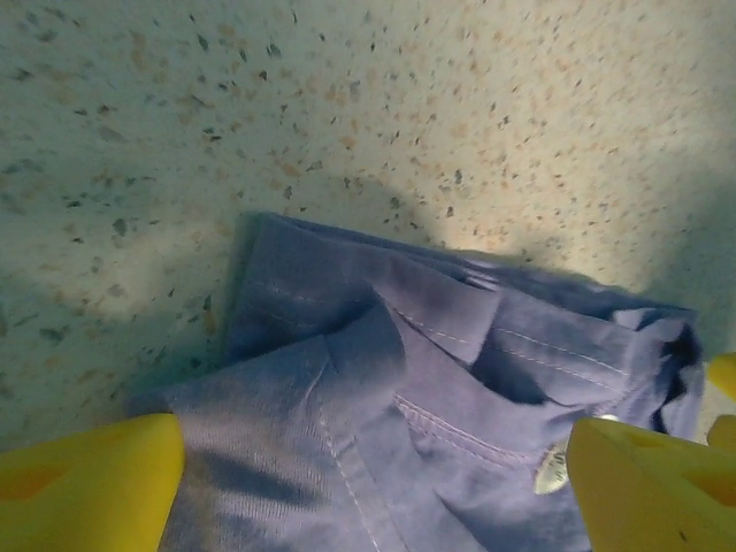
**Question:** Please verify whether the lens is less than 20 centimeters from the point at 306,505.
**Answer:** yes

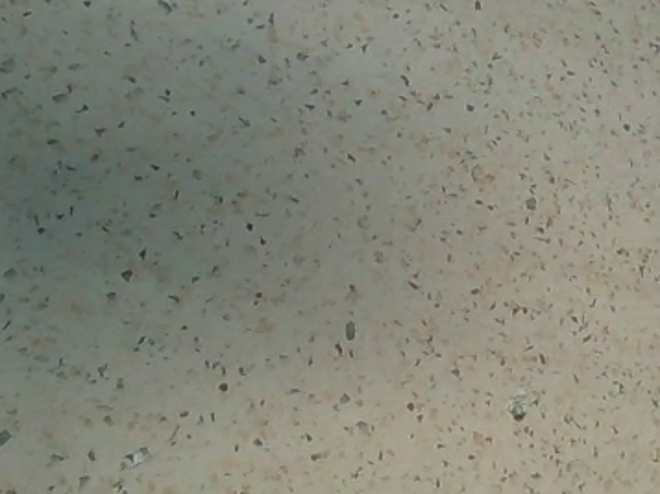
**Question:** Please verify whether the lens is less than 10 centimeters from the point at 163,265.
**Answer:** no

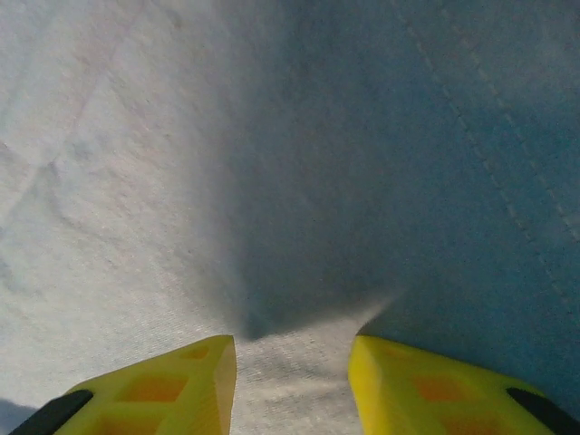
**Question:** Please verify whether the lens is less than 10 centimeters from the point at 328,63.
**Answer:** yes

